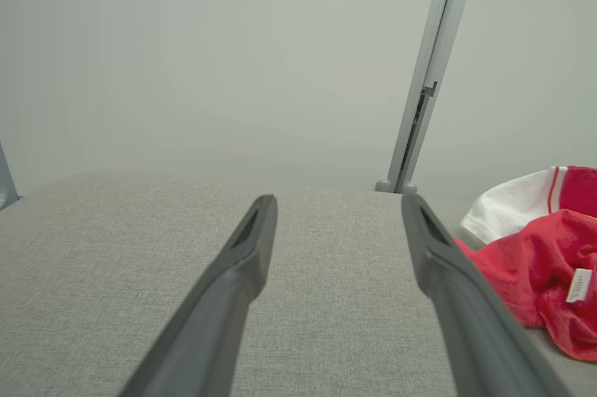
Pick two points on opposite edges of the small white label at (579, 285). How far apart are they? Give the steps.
Physical size ≈ 2.5 cm
Edges: (575, 301), (584, 269)
Size in pixels = √((584 − 575)² + (301 − 269)²) = 33 px
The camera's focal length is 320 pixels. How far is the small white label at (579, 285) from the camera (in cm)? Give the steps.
Depth = focal length × physical size ÷ size in pixels = 320 × 2.5 ÷ 33 = 24.2 cm
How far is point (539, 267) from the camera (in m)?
0.258
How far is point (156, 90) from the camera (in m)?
0.662
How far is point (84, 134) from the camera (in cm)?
68.4
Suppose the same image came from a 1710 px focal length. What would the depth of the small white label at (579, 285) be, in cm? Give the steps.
Depth = focal length × physical size ÷ size in pixels = 1710 × 2.5 ÷ 33 = 129.5 cm
